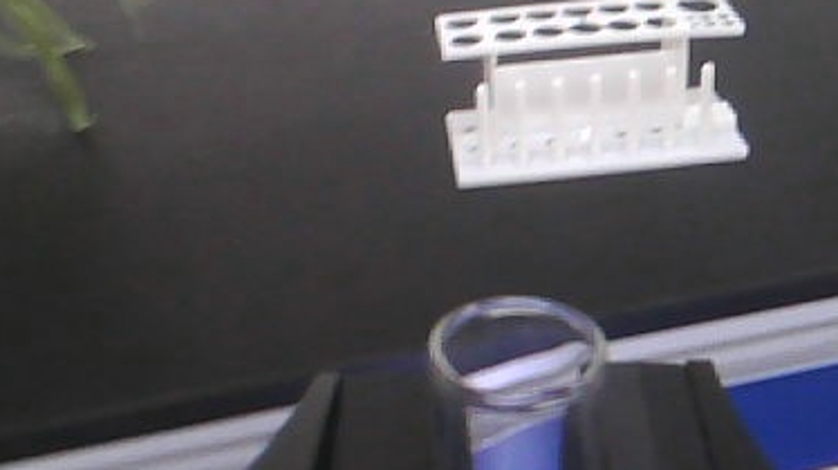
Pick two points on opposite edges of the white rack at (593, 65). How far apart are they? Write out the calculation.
Real size: about 13.3 cm
Edges: (587, 1), (604, 172)
Apparent size = sqrt((604 - 587)^2 + (172 - 1)^2) = 172 px
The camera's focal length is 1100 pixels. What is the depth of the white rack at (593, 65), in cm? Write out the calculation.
Distance = focal length * real size / apparent size = 1100 * 13.3 / 172 = 85.1 cm
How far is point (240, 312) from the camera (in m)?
0.681
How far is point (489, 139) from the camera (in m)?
0.823
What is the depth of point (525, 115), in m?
0.827
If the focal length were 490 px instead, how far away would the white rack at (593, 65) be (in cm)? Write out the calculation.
Distance = focal length * real size / apparent size = 490 * 13.3 / 172 = 37.9 cm
